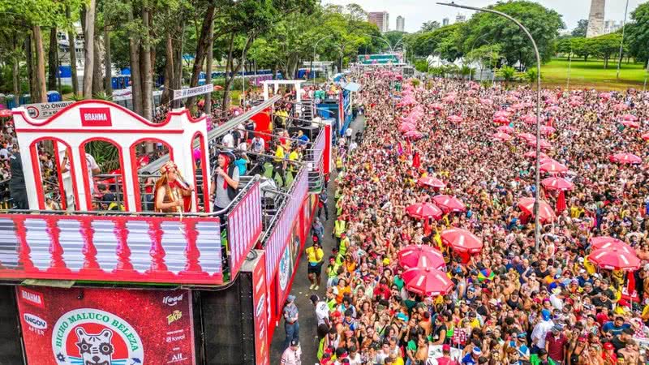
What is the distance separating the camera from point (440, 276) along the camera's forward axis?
11.2 metres

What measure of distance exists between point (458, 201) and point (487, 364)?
9.04m

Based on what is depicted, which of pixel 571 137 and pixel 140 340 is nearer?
pixel 140 340

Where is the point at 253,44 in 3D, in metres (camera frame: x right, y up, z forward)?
(-7.51, 14.64, 54.53)

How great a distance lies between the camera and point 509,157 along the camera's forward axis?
27.1 metres

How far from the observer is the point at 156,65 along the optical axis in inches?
2421

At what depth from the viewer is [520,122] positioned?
37656 mm

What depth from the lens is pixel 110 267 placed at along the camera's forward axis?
7.31 metres

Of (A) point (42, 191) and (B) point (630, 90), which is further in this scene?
(B) point (630, 90)

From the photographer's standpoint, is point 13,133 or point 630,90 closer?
point 13,133

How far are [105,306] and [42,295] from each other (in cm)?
98

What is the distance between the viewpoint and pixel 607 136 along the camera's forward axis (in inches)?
1216

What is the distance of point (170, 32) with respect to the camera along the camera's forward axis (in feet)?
79.0

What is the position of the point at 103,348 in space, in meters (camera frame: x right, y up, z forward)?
(-3.39, -2.55, 7.91)

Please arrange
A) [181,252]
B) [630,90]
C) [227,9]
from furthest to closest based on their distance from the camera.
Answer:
[630,90], [227,9], [181,252]

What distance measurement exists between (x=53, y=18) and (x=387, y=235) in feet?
47.6

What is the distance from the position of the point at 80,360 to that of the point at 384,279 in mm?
6601

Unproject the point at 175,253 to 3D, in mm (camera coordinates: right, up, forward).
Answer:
(-2073, -989, 7176)

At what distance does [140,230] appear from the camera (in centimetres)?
713

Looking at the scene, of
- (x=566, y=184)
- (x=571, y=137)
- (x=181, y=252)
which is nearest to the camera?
(x=181, y=252)

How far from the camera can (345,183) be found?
68.9ft

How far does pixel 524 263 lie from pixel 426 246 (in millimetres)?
2588

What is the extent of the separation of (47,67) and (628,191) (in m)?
50.1
